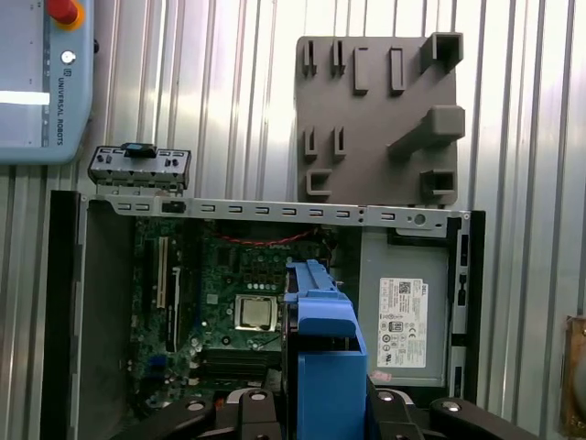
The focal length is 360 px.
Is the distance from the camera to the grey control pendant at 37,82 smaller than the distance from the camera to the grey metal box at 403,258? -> No
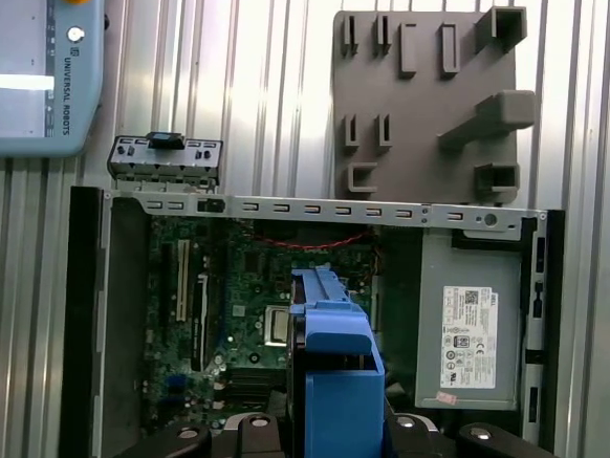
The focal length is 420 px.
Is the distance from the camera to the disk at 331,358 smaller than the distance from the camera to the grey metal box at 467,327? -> Yes
